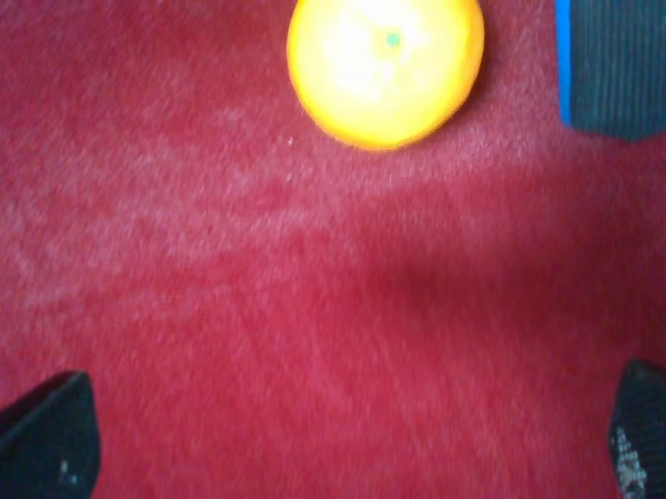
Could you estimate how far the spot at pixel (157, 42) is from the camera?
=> The z-distance from the camera to the spot at pixel (157, 42) is 10.8 inches.
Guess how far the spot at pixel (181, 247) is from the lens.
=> The camera sees the spot at pixel (181, 247) at a depth of 11.5 inches.
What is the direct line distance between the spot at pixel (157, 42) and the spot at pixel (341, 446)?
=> The actual distance between the spot at pixel (157, 42) and the spot at pixel (341, 446) is close to 8.2 inches.
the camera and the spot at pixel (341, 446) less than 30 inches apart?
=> Yep.
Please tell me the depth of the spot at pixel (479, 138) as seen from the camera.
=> Looking through the camera, the spot at pixel (479, 138) is about 11.5 inches away.
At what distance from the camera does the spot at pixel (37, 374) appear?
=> The spot at pixel (37, 374) appears at a camera distance of 11.8 inches.
